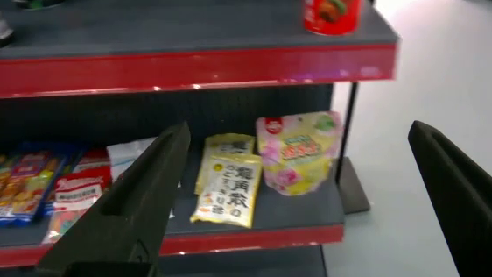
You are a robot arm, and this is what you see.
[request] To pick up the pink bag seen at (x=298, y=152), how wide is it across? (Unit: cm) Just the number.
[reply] 16.9
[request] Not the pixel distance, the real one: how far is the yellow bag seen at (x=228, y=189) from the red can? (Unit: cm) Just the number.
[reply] 47.9
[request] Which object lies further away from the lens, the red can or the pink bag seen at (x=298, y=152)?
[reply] pink bag
